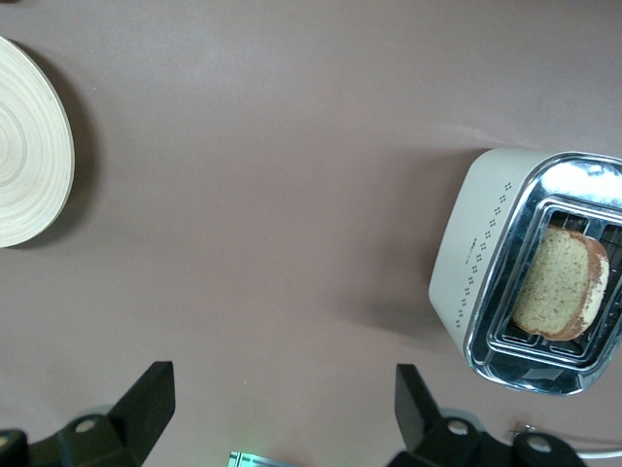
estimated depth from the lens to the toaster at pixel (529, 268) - 37 centimeters
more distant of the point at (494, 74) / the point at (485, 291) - the point at (494, 74)
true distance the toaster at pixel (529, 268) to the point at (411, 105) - 26 centimeters
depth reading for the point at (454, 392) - 61 centimeters
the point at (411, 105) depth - 50 centimeters
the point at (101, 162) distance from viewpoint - 54 centimeters
